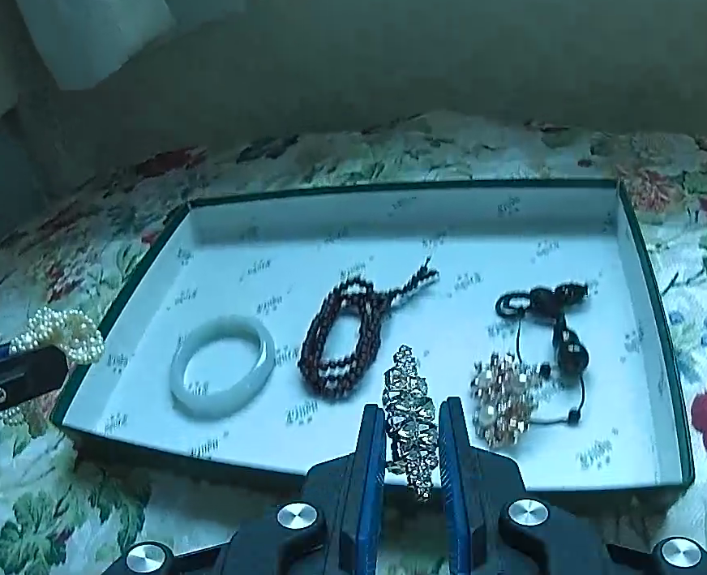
### the camera and the spot at pixel [128, 326] more than 70 cm apart?
no

### How much distance separates the camera from the spot at pixel [213, 229]? I need it in centimetres. Tell me briefly.
The camera is 39.8 cm from the spot at pixel [213, 229].

### Report the depth value at the spot at pixel [478, 120]. I need it in centimetres. Tell me briefly.
The spot at pixel [478, 120] sits about 46.2 cm away.

